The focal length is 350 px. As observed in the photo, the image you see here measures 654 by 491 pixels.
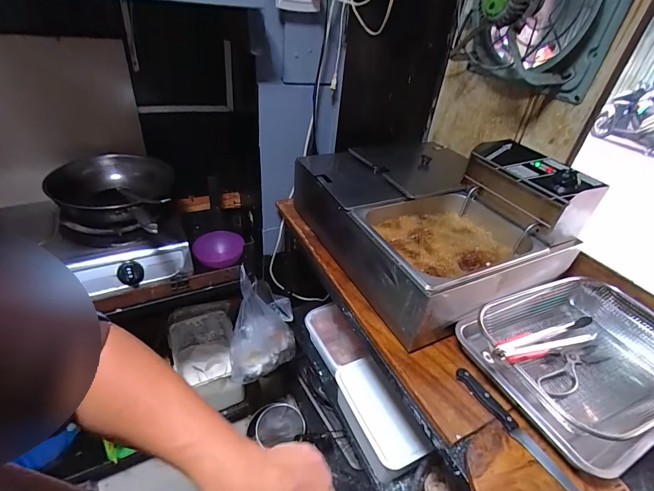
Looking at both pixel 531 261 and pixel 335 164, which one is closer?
pixel 531 261

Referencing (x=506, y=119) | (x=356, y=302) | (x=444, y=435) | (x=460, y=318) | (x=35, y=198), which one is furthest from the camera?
(x=35, y=198)

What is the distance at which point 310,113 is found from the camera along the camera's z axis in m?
1.028

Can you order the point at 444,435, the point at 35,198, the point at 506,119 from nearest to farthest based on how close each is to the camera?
the point at 444,435, the point at 506,119, the point at 35,198

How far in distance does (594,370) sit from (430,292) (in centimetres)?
37.8

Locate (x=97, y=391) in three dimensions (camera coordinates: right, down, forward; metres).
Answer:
(-0.212, 0.134, 0.325)

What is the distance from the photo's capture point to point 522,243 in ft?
2.408

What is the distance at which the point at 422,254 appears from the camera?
0.723m

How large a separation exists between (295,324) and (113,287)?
0.598 m

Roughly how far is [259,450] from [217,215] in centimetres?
111.7

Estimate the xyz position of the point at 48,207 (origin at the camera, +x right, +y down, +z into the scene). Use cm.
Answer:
(-77.6, -10.7, 98.0)

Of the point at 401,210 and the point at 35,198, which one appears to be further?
the point at 35,198

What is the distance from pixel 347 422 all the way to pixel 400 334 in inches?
15.32

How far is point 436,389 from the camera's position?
1.980 feet

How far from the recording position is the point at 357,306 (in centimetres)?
75.2

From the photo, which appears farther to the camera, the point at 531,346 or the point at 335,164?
the point at 335,164

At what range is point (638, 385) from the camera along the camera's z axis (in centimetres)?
64.8

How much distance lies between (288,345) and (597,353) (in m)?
0.827

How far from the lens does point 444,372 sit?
25.04 inches

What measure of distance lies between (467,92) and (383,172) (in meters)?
0.401

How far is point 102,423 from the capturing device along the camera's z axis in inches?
12.84

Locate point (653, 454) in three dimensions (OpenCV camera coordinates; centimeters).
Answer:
(52.5, 33.6, 56.6)

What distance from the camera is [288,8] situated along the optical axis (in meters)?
0.764
